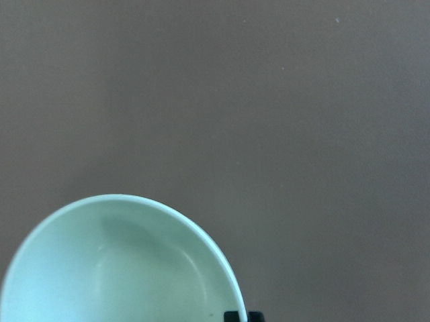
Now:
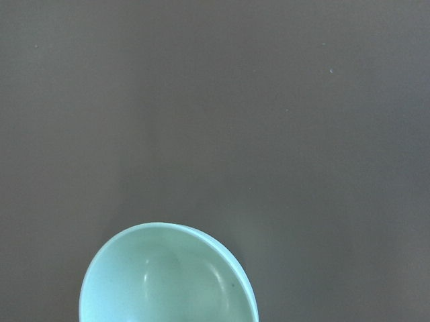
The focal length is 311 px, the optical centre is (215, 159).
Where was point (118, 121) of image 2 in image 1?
[80, 82]
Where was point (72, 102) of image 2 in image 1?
[26, 60]
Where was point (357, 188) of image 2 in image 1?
[365, 162]
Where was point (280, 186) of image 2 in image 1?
[272, 159]
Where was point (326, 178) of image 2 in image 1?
[327, 150]
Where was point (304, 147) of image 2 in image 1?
[302, 113]
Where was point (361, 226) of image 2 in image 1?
[368, 208]
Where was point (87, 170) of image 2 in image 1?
[43, 140]
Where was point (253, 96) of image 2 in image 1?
[242, 51]
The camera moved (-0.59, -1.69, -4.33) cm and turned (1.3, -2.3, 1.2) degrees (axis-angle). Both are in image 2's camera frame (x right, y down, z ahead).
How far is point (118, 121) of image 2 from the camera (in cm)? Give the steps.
Match in image 1: (80, 82)
Lens distortion: small
With the camera's turn undone = (80, 82) rotated by (-1.3, 2.3, -1.2) degrees = (94, 93)
Parallax in y = 93 - 121 = -28 px
Pixels from centre = 93 - 159 = -66 px
Depth = (focal length · move down - pixels from centre · move ahead) / parallax = (311 · (-1.69) - (-66) · (-4.33)) / (-28) = (-525.59 - 285.78) / (-28) = -811.37 / (-28) = 29.0 cm
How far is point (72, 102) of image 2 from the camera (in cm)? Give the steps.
Match in image 1: (26, 60)
Lens distortion: small
With the camera's turn undone = (26, 60) rotated by (-1.3, 2.3, -1.2) degrees = (42, 74)
Parallax in x = 42 - 72 = -30 px
Pixels from centre = 42 - 215 = -173 px
Depth = (focal length · move right - pixels from centre · move ahead) / parallax = (311 · (-0.59) - (-173) · (-4.33)) / (-30) = (-183.49 - 749.09) / (-30) = -932.58 / (-30) = 31.1 cm
